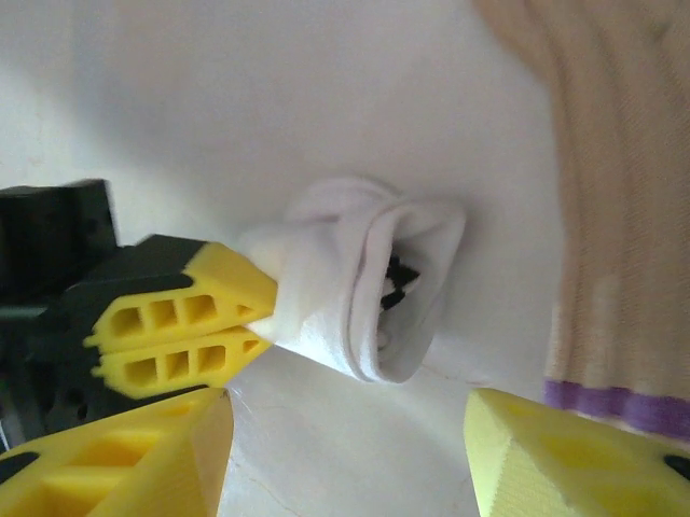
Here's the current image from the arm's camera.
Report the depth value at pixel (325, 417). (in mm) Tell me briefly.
About 212 millimeters.
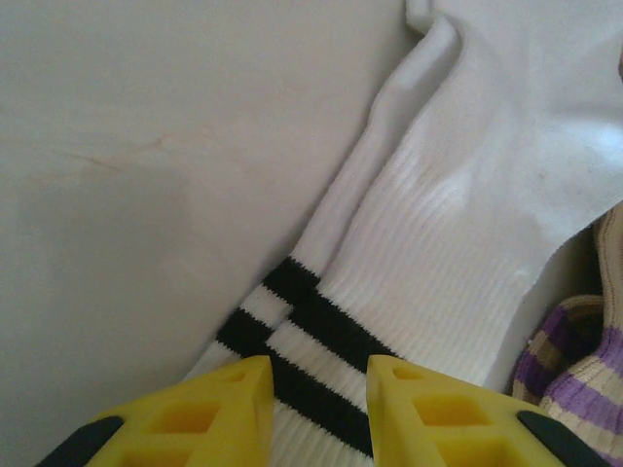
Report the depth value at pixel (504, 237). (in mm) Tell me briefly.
About 127 millimeters.
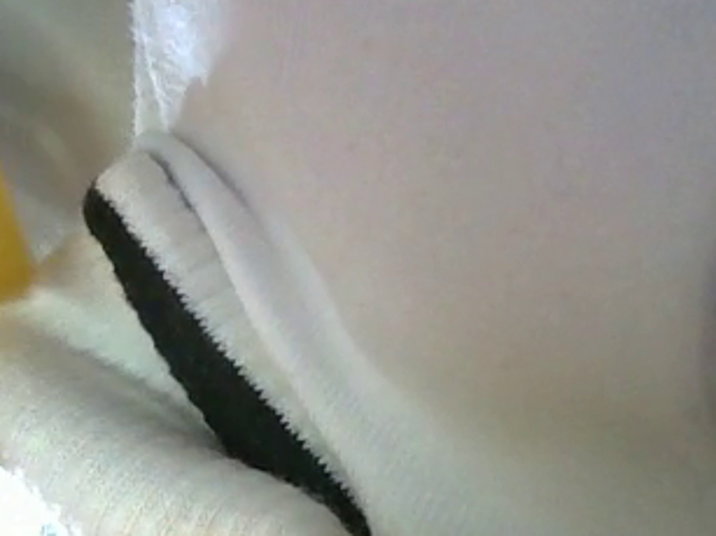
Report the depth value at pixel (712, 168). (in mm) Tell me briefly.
About 67 millimeters.
